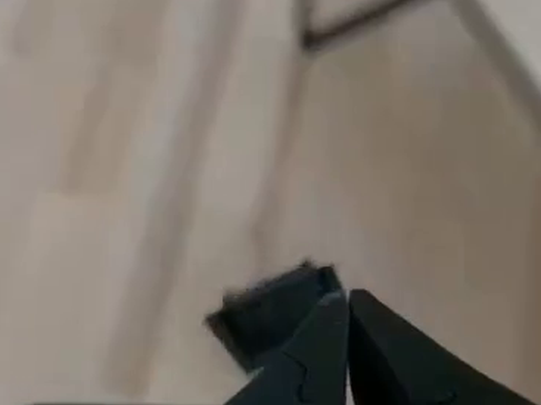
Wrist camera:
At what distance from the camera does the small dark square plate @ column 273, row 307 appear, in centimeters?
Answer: Roughly 24.9 cm from the viewpoint.
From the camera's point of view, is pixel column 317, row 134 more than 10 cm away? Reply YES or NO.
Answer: YES.
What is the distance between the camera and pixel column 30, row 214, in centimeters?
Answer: About 27.7 cm.
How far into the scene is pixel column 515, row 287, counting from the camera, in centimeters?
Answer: That's 24.8 cm.
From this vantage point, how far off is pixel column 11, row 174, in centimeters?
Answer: Around 28.5 cm.
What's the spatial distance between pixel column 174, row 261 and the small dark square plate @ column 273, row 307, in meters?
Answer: 0.060 m or so.
